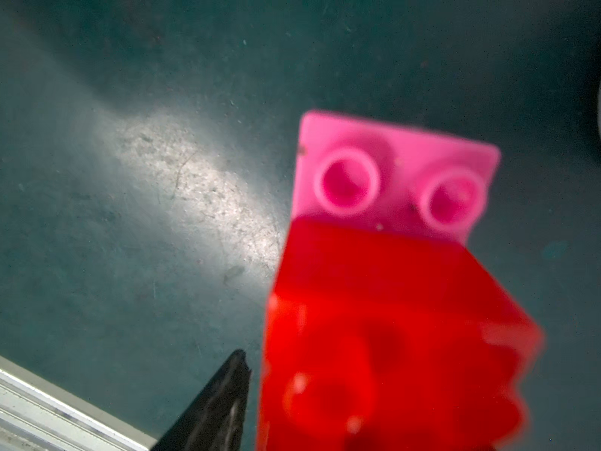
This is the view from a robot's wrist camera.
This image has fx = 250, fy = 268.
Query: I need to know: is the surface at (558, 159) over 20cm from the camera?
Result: nope
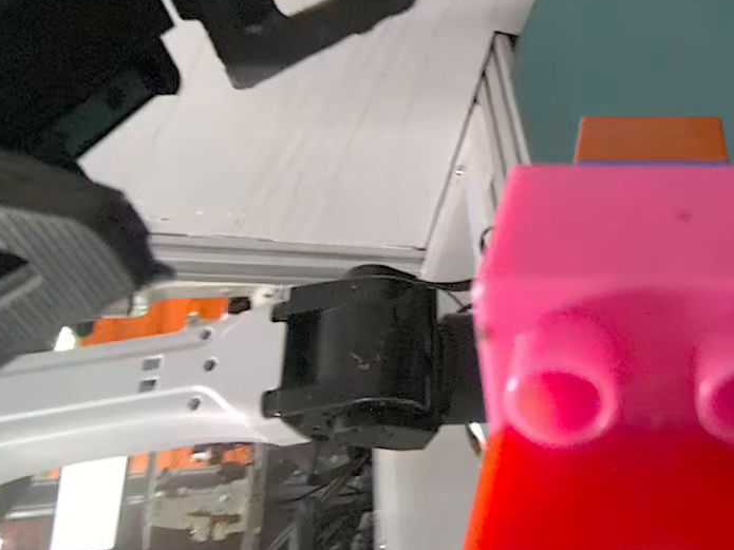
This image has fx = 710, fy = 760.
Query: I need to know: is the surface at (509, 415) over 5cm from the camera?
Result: yep
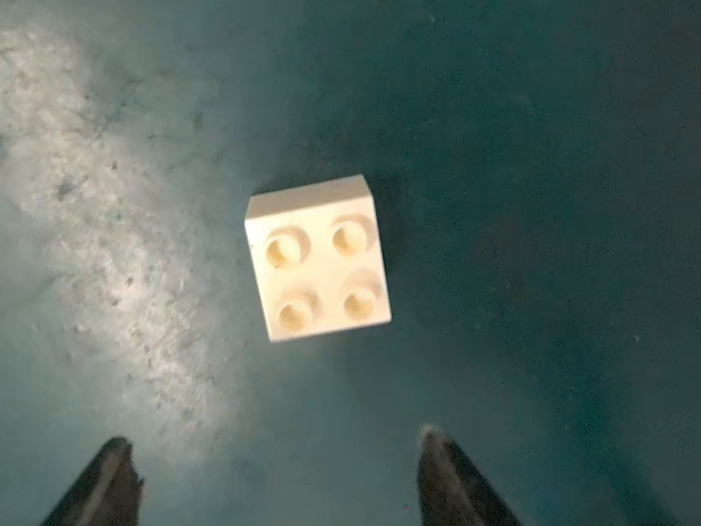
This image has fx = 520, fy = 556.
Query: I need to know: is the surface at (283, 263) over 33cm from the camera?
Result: nope
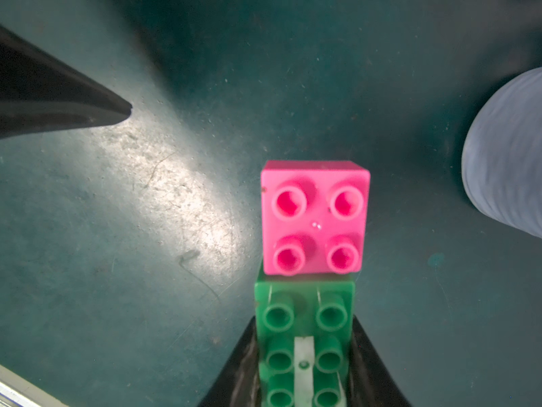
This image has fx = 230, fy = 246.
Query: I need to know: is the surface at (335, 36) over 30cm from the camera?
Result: nope
